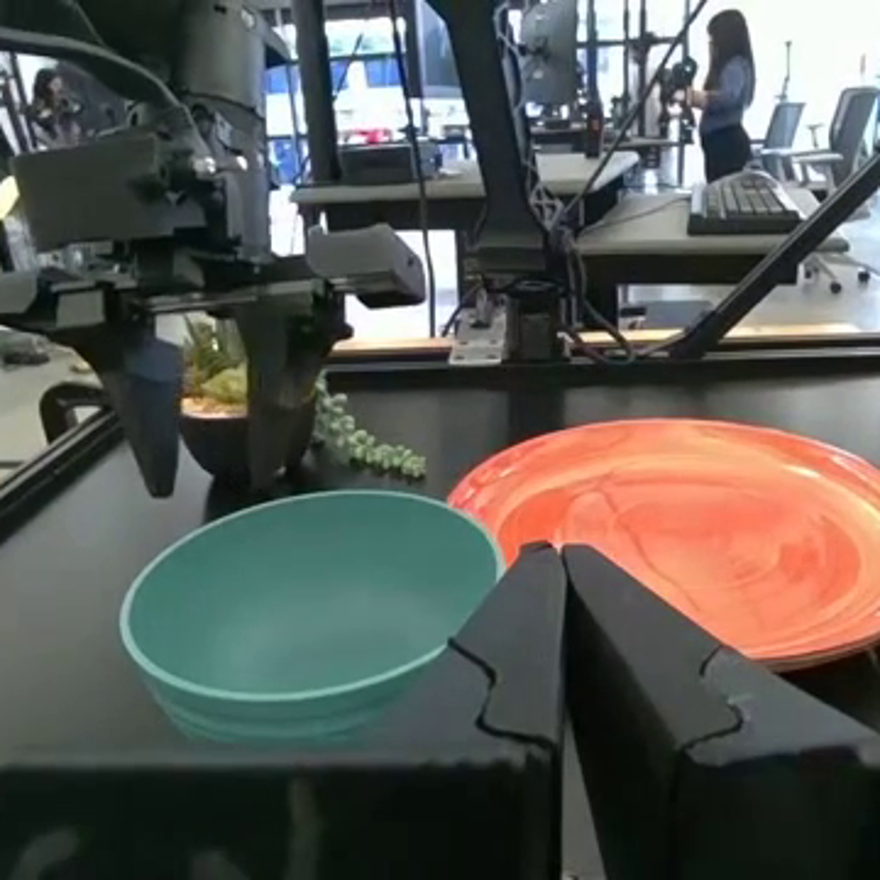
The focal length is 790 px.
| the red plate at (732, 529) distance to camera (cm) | 46.1 |
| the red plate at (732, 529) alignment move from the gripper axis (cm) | right 12.8, then down 14.7 |
